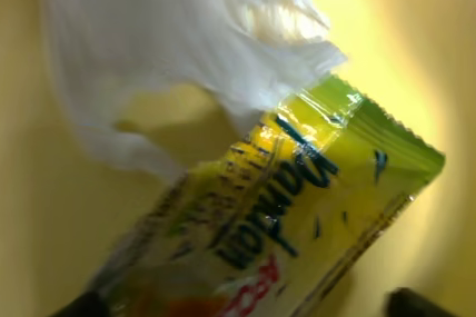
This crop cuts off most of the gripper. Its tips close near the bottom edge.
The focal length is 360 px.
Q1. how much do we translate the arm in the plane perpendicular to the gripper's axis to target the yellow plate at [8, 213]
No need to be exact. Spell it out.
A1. Left eight centimetres, up one centimetre.

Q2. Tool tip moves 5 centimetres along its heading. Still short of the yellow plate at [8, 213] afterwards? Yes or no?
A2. No.

